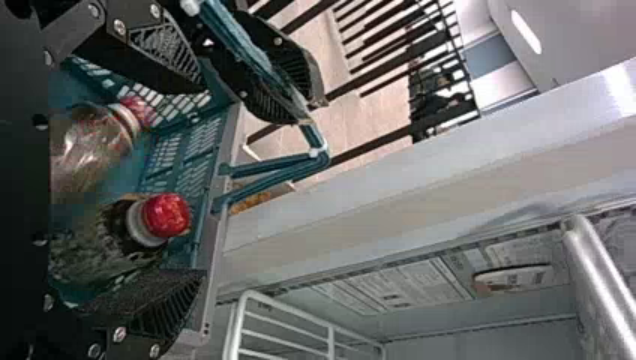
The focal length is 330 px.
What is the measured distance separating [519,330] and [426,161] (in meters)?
0.38

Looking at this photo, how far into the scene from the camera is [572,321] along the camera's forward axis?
1.392 ft

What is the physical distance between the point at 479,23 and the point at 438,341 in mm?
5149

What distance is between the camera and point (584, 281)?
0.18m

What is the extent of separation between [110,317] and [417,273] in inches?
10.69

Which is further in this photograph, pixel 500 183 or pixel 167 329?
pixel 500 183

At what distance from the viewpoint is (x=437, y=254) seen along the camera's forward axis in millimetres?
278

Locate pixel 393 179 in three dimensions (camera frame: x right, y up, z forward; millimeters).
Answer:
(50, 0, 229)

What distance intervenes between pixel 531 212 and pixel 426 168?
8.5 cm

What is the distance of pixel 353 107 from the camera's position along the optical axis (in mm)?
2658

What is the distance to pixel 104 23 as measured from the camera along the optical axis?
104 mm

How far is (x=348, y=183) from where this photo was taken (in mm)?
246

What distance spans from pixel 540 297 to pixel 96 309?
42.4 cm

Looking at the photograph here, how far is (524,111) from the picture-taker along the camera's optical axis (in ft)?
0.65

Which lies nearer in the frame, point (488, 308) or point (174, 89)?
point (174, 89)

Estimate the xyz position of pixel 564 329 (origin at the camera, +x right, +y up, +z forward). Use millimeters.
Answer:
(321, -200, 428)

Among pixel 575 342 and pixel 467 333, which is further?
pixel 467 333

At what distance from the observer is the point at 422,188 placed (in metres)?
0.22

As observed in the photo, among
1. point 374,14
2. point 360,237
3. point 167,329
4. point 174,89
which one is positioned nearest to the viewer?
point 167,329

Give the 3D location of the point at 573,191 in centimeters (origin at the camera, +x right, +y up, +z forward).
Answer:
(16.3, -0.8, 21.0)

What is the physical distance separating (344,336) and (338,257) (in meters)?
0.22

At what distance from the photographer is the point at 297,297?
1.224ft

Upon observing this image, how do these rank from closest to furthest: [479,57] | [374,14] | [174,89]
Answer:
1. [174,89]
2. [374,14]
3. [479,57]
